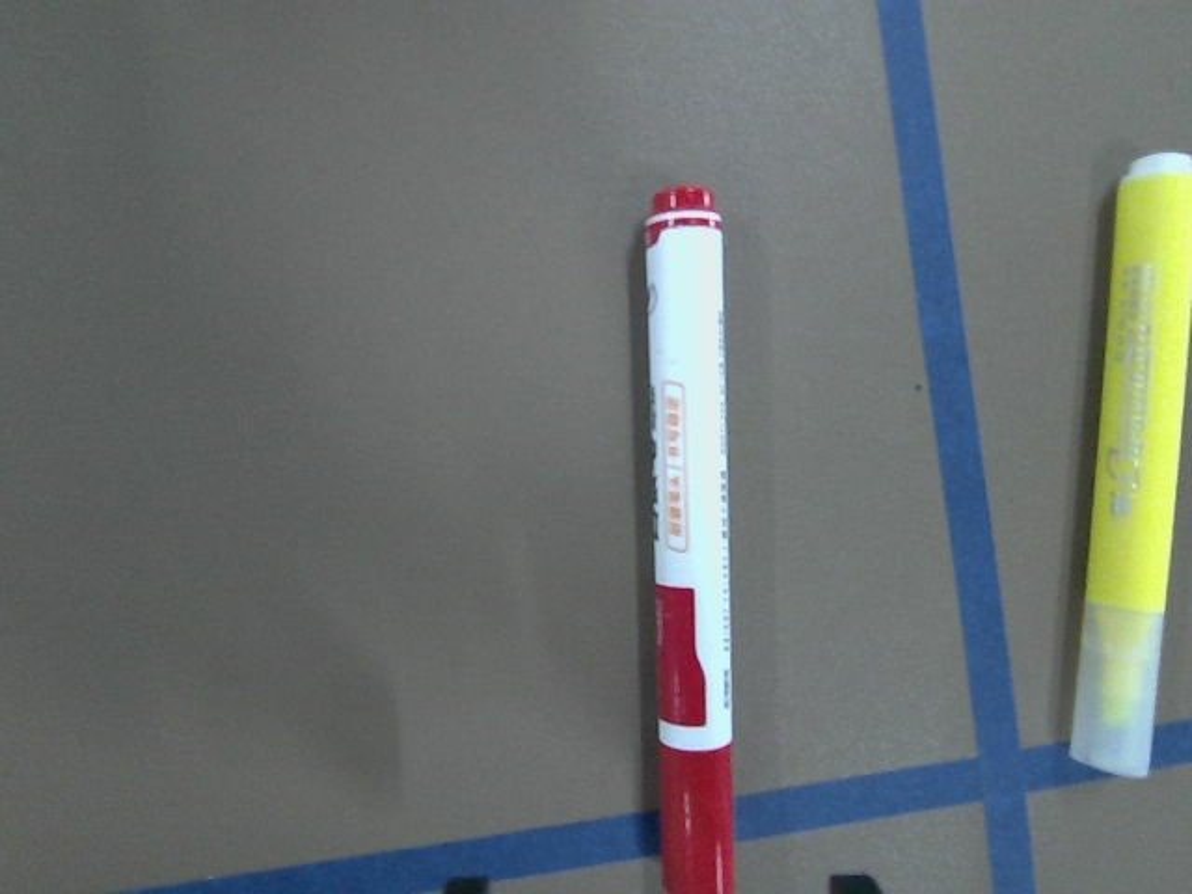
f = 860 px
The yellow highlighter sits 18cm from the camera.
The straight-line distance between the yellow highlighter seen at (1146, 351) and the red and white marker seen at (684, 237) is 10cm.
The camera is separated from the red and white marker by 17cm.
